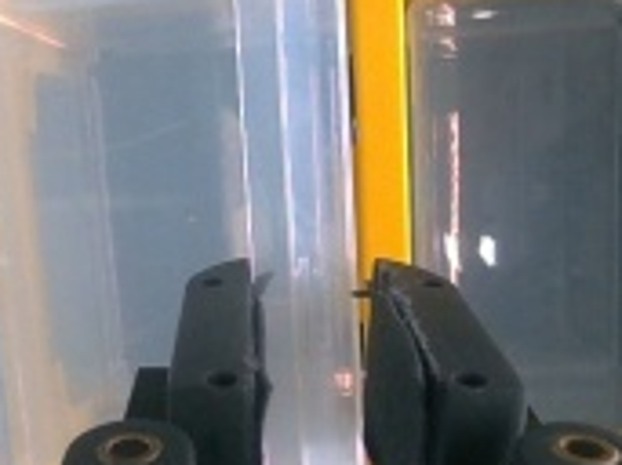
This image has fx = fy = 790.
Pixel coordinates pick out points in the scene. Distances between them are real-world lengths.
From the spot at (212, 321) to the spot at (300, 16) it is 44 millimetres.
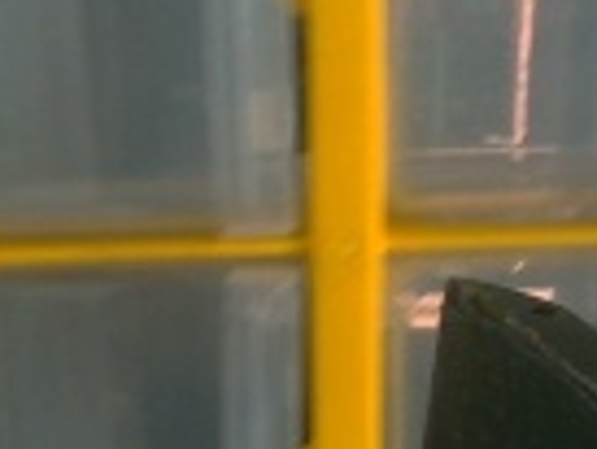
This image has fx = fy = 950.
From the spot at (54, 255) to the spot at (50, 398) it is 30 millimetres.
